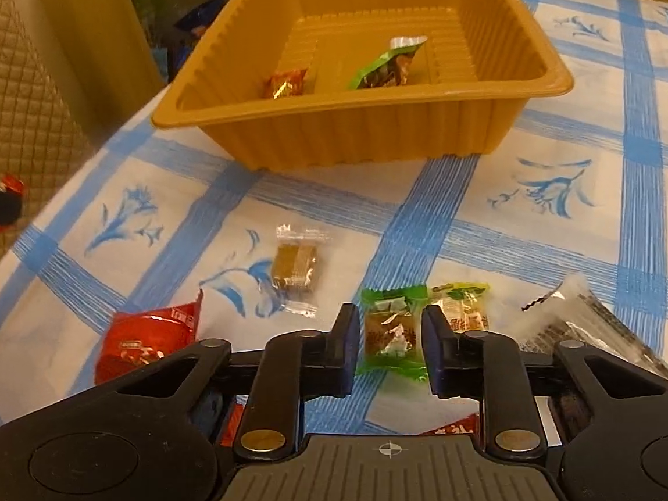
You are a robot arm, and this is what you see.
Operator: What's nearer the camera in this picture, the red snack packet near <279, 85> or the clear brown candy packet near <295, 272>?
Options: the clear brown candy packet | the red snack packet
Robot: the clear brown candy packet
